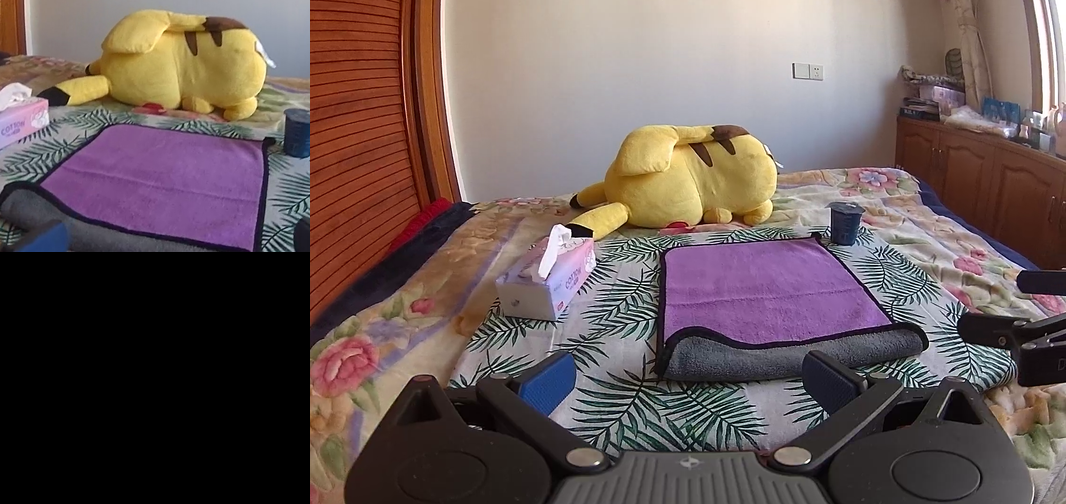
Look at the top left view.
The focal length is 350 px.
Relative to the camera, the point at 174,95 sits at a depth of 750 millimeters.
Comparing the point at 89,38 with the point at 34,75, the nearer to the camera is the point at 34,75.
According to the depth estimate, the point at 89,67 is 975 millimeters from the camera.
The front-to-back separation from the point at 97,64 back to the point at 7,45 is 896 millimeters.
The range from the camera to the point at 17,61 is 1045 millimeters.
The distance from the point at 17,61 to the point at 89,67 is 272 millimeters.
